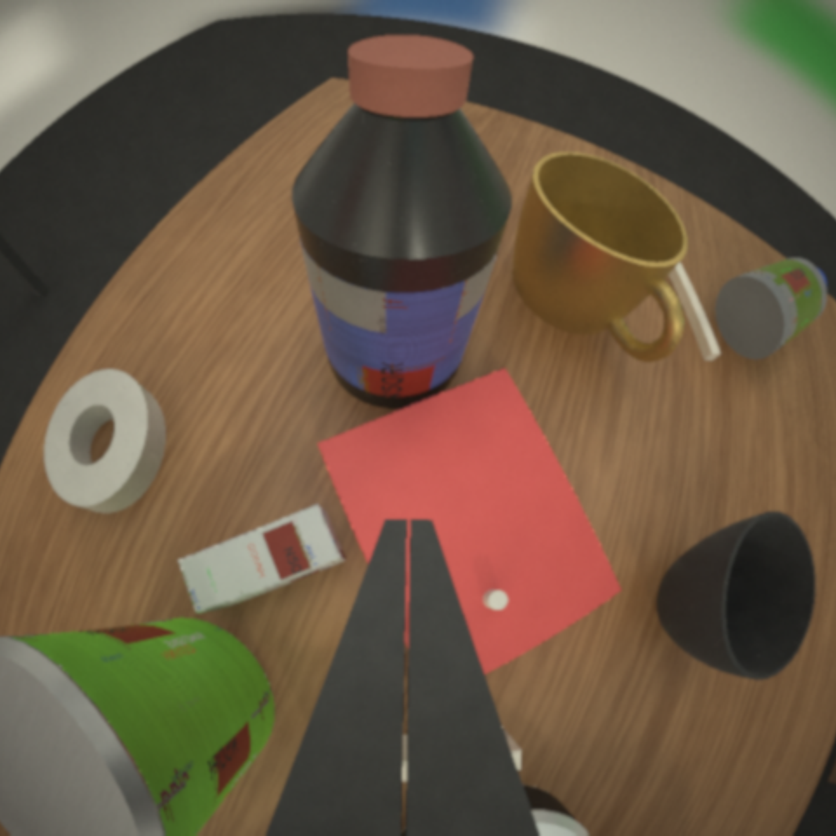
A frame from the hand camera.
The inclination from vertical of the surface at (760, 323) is 0 degrees.
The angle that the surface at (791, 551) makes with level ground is 87 degrees.
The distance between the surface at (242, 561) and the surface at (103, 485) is 3.2 inches.
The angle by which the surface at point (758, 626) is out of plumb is 11 degrees.
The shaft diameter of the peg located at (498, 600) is 0.3 inches.
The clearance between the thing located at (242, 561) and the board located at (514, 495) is 0.3 inches.
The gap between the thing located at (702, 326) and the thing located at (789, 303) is 0.6 inches.
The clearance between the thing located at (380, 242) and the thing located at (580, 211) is 1.5 inches.
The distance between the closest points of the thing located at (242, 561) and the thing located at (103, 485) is 1.9 inches.
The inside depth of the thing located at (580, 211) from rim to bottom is 2.5 inches.
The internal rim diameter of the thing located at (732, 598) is 2.7 inches.
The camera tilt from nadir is 22 degrees.
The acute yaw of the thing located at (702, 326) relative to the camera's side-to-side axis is 86 degrees.
